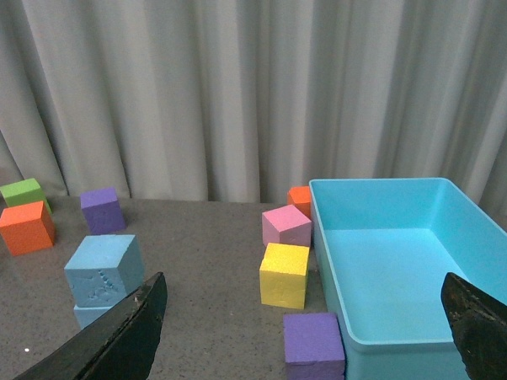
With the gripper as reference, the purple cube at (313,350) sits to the right.
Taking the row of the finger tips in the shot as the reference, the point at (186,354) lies below it.
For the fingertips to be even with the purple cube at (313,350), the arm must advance 13.9 centimeters.
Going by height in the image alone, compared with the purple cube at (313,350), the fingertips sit higher.
